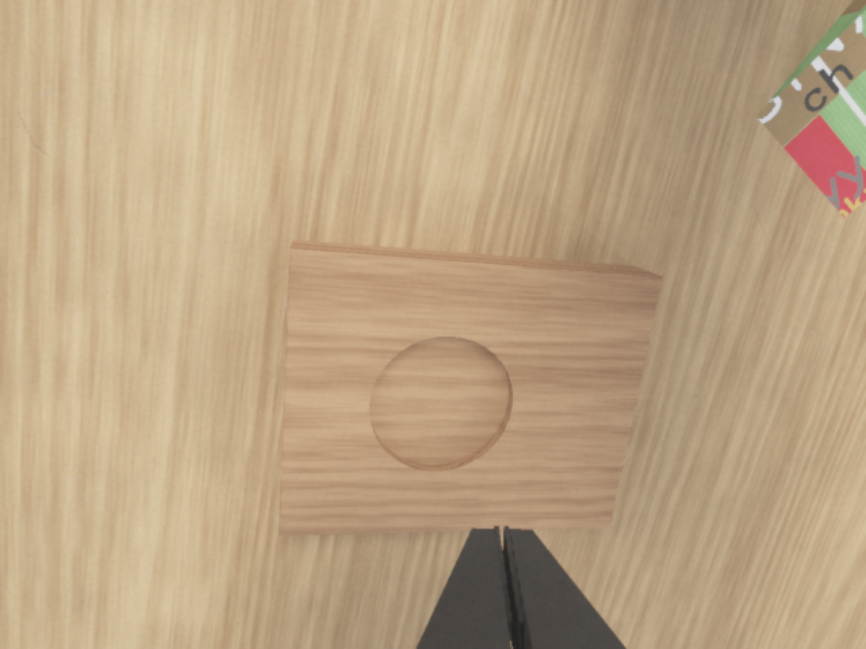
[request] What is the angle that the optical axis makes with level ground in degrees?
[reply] 71
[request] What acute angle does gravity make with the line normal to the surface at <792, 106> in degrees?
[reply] 14
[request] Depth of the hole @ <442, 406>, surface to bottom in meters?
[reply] 0.004
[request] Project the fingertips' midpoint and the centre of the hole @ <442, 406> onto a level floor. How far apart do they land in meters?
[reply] 0.003
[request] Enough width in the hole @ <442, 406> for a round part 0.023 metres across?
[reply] Yes.
